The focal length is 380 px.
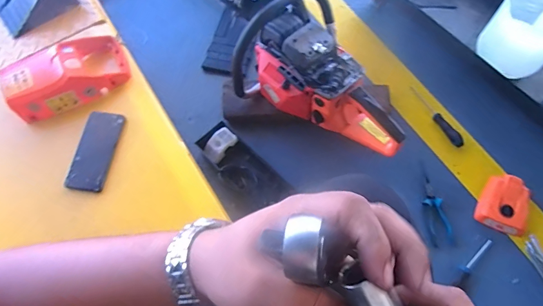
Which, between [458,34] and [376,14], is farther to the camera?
[376,14]

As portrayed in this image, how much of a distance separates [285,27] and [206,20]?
0.369 m

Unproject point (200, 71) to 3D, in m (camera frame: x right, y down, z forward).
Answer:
(-0.195, -0.224, 1.059)

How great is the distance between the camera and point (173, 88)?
3.505ft

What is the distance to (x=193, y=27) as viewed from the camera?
1.126 m

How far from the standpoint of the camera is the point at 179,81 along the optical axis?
1.071 meters

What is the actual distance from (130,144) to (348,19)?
2.318ft

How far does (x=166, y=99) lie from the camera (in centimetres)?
105.8

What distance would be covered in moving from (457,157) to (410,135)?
120 mm

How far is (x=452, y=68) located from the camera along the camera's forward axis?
3.571 feet

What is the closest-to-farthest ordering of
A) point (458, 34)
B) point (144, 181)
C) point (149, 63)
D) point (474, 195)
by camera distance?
point (144, 181), point (474, 195), point (458, 34), point (149, 63)

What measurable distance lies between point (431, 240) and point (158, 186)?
0.596m

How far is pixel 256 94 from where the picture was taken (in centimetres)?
94.7

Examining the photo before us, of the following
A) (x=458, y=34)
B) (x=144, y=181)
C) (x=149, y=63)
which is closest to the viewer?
(x=144, y=181)

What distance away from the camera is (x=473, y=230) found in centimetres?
84.3

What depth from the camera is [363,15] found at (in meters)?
1.152

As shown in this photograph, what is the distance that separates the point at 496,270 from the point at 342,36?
0.691 metres

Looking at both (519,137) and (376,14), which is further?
(376,14)

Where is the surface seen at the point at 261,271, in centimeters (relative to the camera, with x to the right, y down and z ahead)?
(-0.5, 6.4, 20.8)

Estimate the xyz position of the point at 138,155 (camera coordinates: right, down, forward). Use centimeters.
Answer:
(-26.0, 0.6, 74.9)

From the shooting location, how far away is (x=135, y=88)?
82.3cm

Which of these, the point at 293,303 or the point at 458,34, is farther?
the point at 458,34

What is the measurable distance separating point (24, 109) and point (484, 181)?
3.308ft
